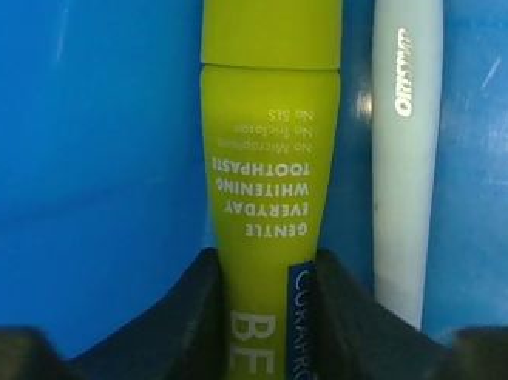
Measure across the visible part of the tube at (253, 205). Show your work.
Physical size ~ 2.2 cm
Opposite edges: (211, 204), (323, 207)
Size in pixels = sqrt((323 - 211)**2 + (207 - 204)**2) = 112 px
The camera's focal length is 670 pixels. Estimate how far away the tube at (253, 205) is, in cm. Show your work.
Distance from the camera = focal length * physical size / size in pixels = 670 * 2.2 / 112 = 13.2 cm
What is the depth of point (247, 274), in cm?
12.6
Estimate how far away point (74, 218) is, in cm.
10.6
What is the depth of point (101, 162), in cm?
11.2
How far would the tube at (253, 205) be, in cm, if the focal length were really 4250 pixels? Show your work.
Distance from the camera = focal length * physical size / size in pixels = 4250 * 2.2 / 112 = 83.5 cm
